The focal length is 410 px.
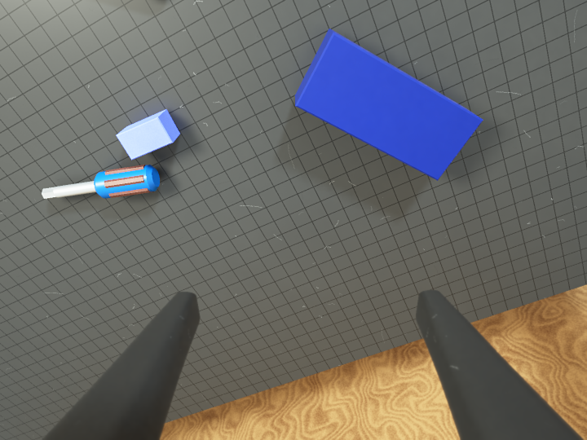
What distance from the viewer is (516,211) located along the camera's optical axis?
32.9 cm

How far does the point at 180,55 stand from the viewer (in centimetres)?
27.1

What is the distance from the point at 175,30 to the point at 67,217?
17.6cm

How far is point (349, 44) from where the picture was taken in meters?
0.238

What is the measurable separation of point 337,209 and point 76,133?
20.4 cm

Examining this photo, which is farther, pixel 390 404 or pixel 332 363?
pixel 390 404

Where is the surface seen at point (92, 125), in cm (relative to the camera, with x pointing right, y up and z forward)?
(-14.5, 6.9, 29.4)

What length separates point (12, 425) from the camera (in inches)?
18.25

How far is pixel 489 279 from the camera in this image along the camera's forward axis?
36.3cm

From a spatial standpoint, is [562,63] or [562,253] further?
[562,253]

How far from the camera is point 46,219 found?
1.090 ft

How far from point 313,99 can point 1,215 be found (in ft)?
0.889

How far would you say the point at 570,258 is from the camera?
351 mm

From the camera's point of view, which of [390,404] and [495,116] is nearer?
[495,116]

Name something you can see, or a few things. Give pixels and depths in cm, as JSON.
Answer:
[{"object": "screwdriver", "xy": [112, 183], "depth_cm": 29.4}, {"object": "block", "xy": [384, 106], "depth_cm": 25.6}]

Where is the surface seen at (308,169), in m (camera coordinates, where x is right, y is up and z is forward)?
(0.012, 0.038, 0.311)

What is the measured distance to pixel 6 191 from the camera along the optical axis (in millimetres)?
320
